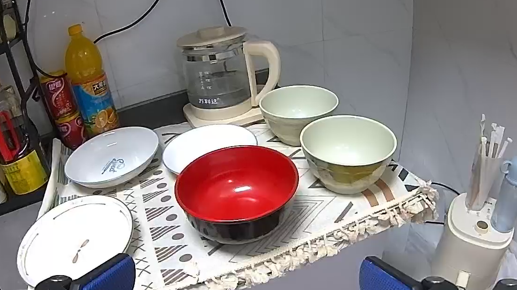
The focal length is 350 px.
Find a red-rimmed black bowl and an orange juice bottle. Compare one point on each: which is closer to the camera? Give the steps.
Red-rimmed black bowl: at (235, 193), depth ≈ 53.8 cm
Orange juice bottle: at (84, 67), depth ≈ 62.2 cm
Compare the depths: 53.8 < 62.2
Answer: red-rimmed black bowl
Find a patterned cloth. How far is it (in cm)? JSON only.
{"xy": [183, 269], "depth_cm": 45.8}
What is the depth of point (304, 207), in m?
0.535
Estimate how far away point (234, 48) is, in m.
0.669
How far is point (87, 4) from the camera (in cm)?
65.9
